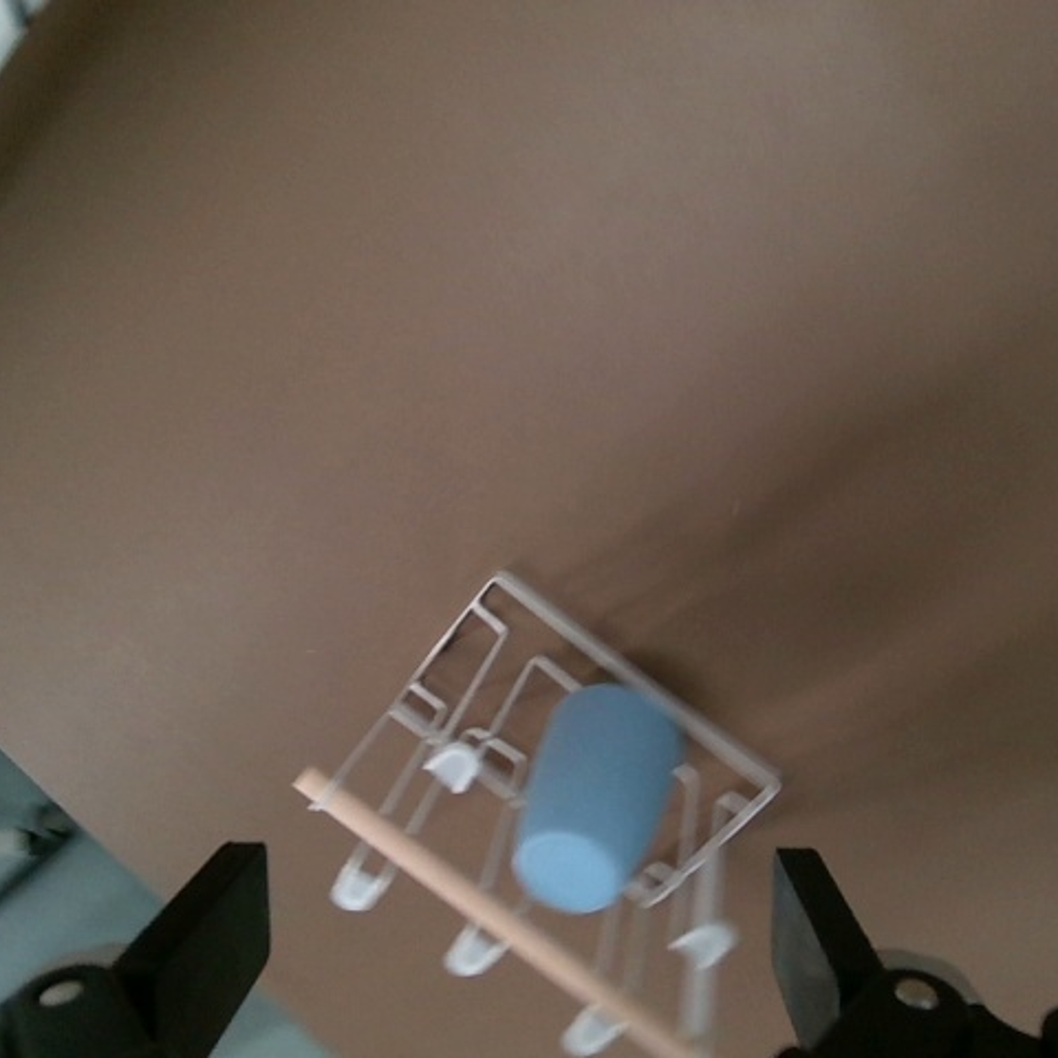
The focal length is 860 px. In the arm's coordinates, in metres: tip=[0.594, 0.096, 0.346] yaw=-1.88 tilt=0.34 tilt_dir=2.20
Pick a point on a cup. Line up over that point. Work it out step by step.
Cup: pixel (591, 796)
Where the gripper would land: (684, 434)
Offset right in the image ≈ -0.031 m
Offset up in the image ≈ -0.156 m
Image right, in the arm's axes = (cos(yaw), sin(yaw)) = (cos(-1.88), sin(-1.88)) = (-0.304, -0.953)
Image up, in the arm's axes = (-sin(yaw), cos(yaw)) = (0.953, -0.304)
Move = offset right * image right + offset up * image up = -0.031 * (-0.304, -0.953) + (-0.156) * (0.953, -0.304) = (-0.139, 0.077) m
Target = tip + move = (0.594, 0.096) + (-0.139, 0.077) = (0.455, 0.173) m
Distance to move = sqrt((-0.139)^2 + 0.077^2) = 0.159 m
Lined up before the move (within 0.02 m)? 0.159 >= 0.02, so no
